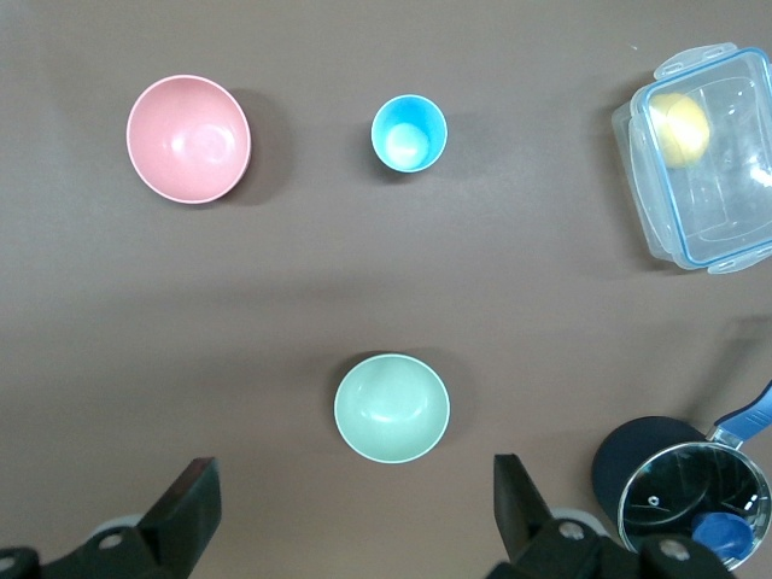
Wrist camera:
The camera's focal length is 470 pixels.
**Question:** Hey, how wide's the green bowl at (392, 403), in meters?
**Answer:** roughly 0.139 metres

